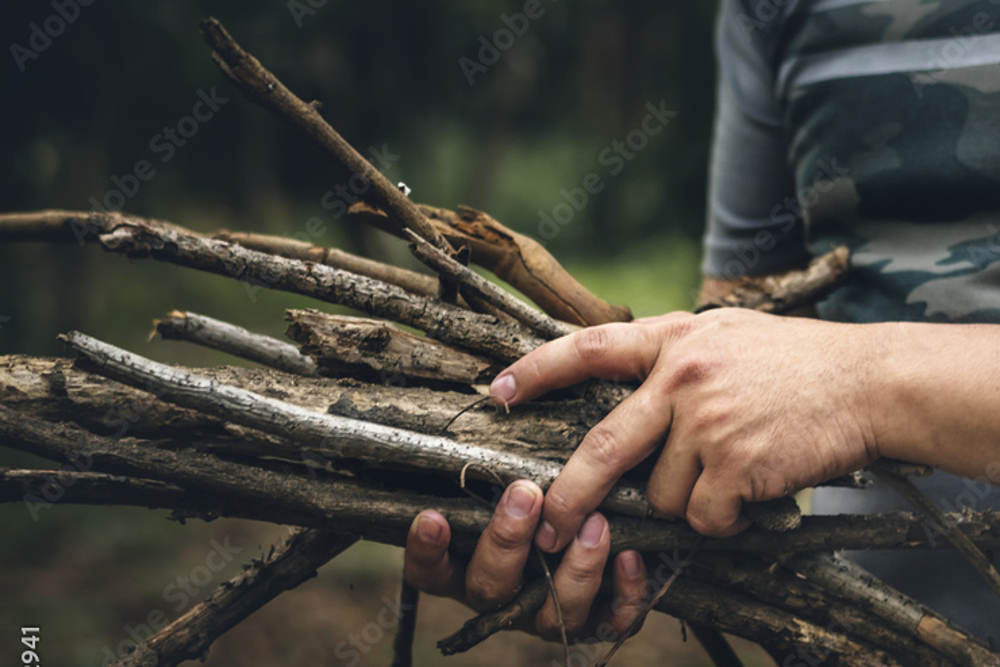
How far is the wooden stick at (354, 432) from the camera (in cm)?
132.7
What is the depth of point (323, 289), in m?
1.36
